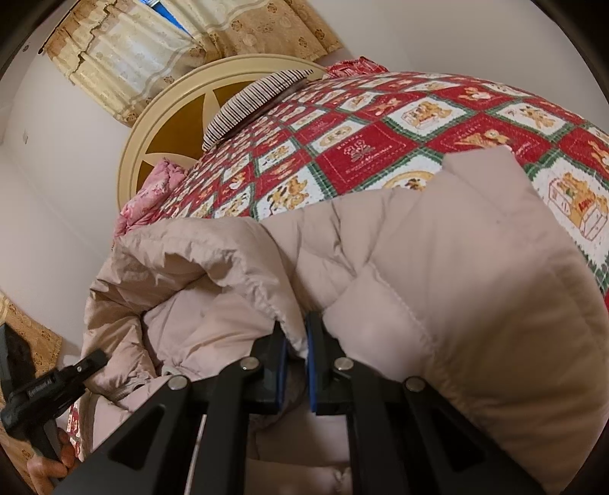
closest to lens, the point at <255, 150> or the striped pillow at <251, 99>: point at <255, 150>
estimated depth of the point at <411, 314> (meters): 0.09
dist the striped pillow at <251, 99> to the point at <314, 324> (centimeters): 110
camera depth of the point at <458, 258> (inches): 3
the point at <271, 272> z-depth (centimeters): 12
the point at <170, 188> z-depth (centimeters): 101
